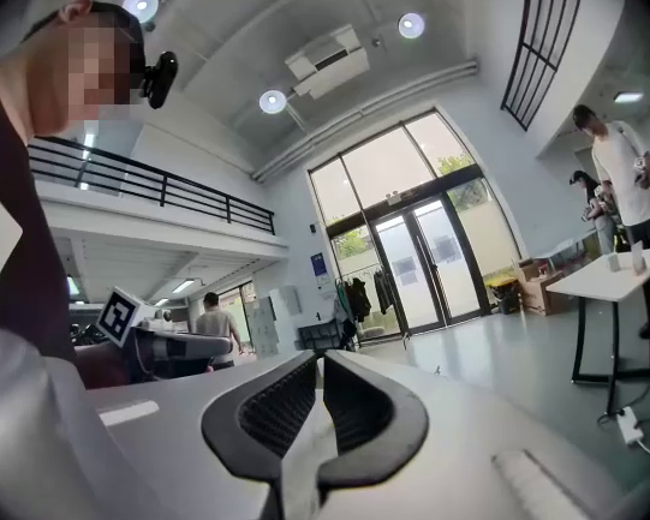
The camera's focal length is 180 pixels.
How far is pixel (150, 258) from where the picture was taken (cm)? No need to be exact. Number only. 256
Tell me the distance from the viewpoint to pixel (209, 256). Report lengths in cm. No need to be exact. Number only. 331
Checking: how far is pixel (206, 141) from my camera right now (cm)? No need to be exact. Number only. 310
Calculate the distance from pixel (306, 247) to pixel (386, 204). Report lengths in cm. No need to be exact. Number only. 190
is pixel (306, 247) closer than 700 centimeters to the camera yes
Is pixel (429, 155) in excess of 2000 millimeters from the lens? yes
